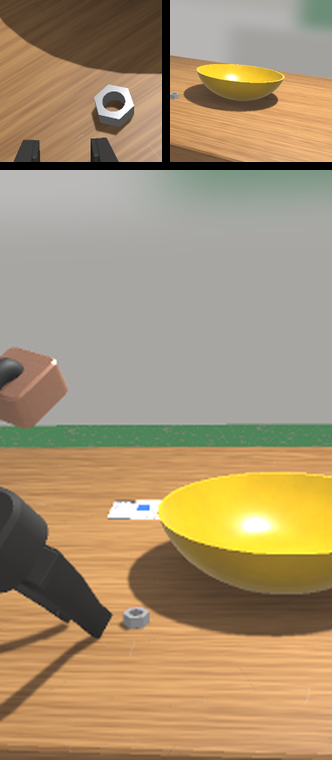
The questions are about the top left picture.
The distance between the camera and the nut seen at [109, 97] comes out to 193 millimeters.
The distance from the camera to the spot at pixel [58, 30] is 222 millimeters.
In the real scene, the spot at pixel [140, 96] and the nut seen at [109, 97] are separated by 15 millimeters, point to point.
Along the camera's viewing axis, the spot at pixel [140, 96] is 196 millimeters out.
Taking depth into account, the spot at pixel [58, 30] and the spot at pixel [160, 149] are 85 millimeters apart.
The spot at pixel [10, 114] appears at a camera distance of 199 millimeters.
